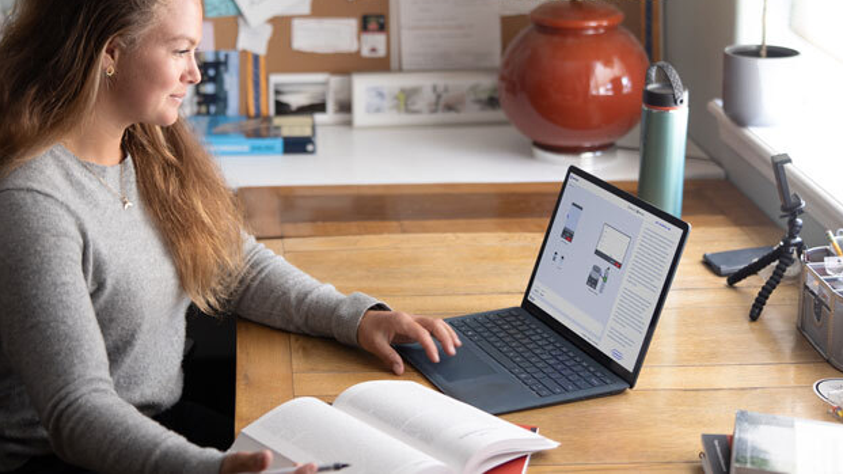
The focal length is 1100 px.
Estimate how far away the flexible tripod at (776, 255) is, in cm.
154.6
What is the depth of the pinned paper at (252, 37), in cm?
244.5
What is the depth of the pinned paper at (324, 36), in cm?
245.5
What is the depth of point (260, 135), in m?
2.291
